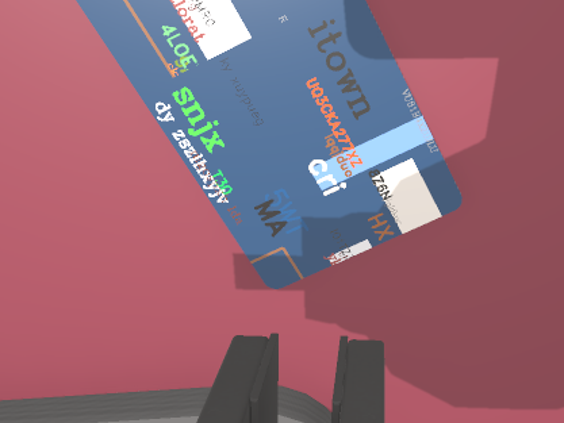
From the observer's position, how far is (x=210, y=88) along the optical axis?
0.509 feet

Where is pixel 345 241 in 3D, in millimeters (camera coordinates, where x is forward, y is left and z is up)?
(169, -16, -7)

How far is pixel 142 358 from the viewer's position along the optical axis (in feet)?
0.63

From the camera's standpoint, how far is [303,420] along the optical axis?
183mm

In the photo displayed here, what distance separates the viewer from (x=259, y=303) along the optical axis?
0.592ft

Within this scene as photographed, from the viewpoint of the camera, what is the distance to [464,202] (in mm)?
162

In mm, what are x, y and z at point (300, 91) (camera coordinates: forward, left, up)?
(153, -4, 27)

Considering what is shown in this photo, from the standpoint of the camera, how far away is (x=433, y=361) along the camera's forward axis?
0.18m

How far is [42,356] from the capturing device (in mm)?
194

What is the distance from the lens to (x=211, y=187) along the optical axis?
0.544 ft
